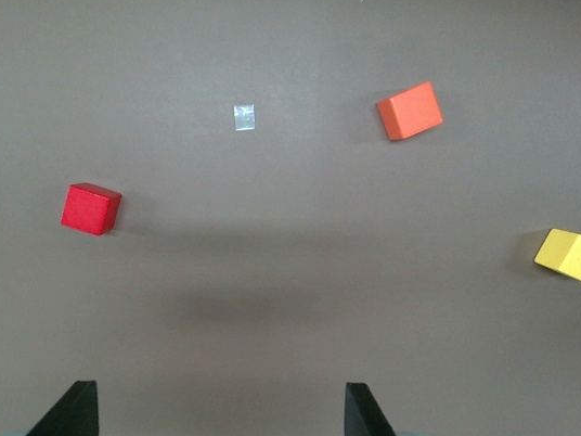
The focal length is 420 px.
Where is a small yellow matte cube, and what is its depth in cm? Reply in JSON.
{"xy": [565, 253], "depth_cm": 51.3}
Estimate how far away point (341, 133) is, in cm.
52.4
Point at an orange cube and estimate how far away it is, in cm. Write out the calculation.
Position in the image: (411, 112)
Endpoints: (384, 123), (436, 101)
Size in pixels = √((436 − 384)² + (123 − 101)²) = 56 px
Actual size ≈ 6.2 cm
Distance from the camera = focal length × actual size / size in pixels = 420 × 6.2 / 56 = 46.5 cm
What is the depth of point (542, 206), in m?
0.541
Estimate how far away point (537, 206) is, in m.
0.541
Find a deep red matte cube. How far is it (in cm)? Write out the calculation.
Position in the image: (90, 209)
Endpoints: (66, 201), (115, 215)
Size in pixels = √((115 − 66)² + (215 − 201)²) = 51 px
Actual size ≈ 5.8 cm
Distance from the camera = focal length × actual size / size in pixels = 420 × 5.8 / 51 = 47.8 cm
